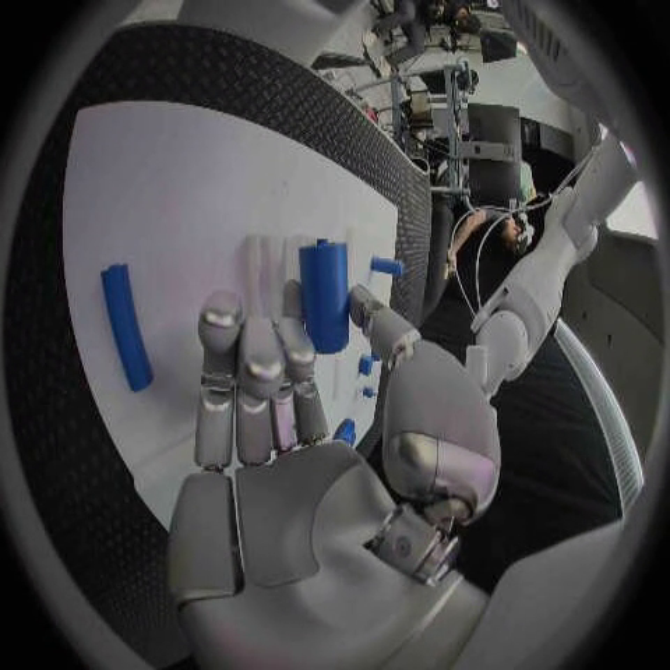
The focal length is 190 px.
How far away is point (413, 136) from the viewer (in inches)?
33.28

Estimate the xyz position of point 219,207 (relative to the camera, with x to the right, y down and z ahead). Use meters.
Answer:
(-0.067, -0.062, 0.092)

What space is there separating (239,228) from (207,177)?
0.110ft

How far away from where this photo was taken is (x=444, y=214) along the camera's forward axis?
1.004 metres

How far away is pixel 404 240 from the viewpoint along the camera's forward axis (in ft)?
1.146

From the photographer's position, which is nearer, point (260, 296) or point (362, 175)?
point (260, 296)

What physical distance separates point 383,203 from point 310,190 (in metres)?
0.153

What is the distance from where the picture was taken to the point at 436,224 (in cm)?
105.8

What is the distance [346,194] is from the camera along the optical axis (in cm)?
18.0

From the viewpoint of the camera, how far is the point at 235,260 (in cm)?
10.9

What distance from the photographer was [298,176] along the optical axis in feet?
0.425

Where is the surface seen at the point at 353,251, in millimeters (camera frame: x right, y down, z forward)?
(27, -76, 207)

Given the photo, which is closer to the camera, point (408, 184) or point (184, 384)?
point (184, 384)

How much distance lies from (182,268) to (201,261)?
0.49 inches

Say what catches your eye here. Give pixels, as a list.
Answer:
- upright blue cylinder (323, 292)
- blue rod (126, 324)

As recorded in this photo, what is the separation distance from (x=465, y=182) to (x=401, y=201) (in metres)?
0.917

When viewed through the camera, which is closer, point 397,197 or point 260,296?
point 260,296

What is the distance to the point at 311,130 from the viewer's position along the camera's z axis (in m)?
0.129
